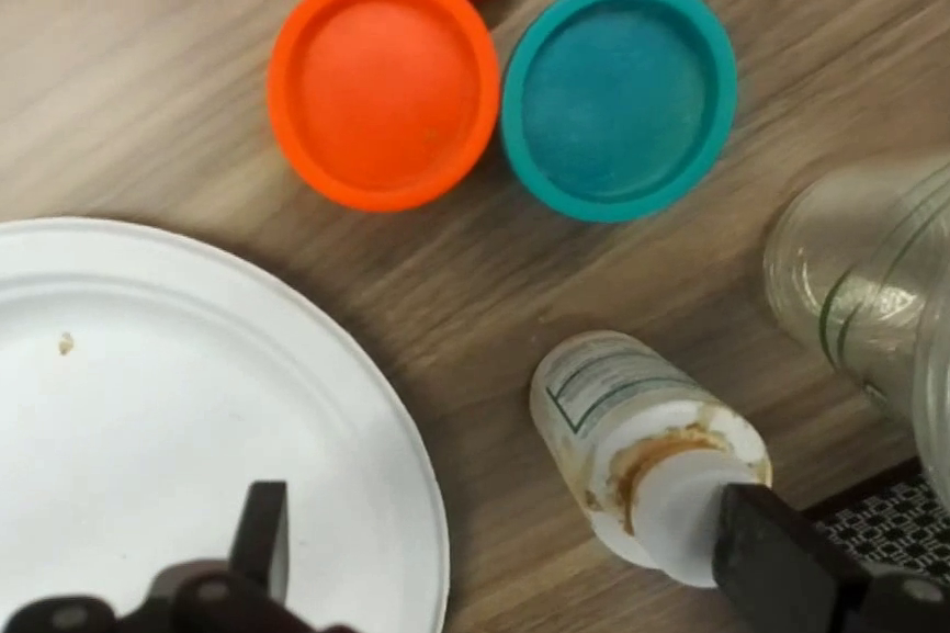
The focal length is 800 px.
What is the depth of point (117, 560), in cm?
27.5
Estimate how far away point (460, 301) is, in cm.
24.5
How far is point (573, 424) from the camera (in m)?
0.20
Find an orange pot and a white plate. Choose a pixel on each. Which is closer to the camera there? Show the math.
Orange pot: at (383, 104), depth ≈ 17.9 cm
White plate: at (34, 460), depth ≈ 26.3 cm
Depths: 17.9 < 26.3
Answer: orange pot
